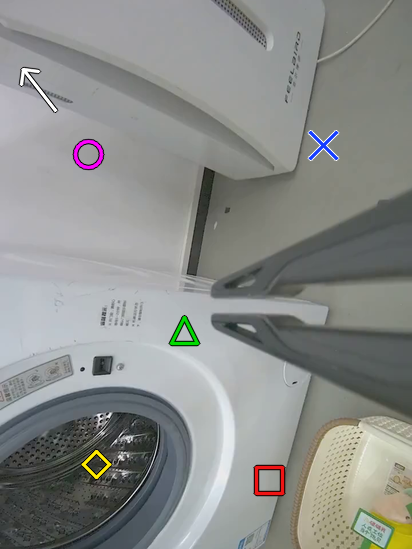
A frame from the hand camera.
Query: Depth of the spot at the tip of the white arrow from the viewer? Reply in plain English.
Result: 44.0 centimetres or so.
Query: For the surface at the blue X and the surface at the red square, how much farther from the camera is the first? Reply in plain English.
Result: About 12.2 centimetres further away.
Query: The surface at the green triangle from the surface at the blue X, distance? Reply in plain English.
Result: I'd say 57.5 centimetres.
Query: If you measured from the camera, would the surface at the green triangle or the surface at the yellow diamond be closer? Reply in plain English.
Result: The surface at the green triangle sits closer.
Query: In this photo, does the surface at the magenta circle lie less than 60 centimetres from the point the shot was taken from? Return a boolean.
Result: False
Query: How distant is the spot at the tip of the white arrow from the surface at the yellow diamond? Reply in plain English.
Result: It comes to 79.1 centimetres.
